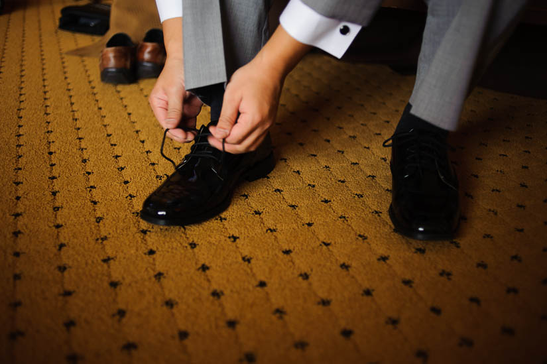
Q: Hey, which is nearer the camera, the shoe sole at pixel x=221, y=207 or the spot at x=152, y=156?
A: The shoe sole at pixel x=221, y=207
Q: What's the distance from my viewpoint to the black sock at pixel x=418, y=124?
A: 91.4 cm
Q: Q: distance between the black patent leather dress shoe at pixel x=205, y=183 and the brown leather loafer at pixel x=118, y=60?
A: 61.5 cm
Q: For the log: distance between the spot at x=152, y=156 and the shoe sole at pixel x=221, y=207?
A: 22.5 cm
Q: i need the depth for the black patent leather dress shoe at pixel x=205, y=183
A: 86.3 cm
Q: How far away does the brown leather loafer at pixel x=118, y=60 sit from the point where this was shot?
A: 131.8 cm
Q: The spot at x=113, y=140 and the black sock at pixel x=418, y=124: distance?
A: 59.1 cm
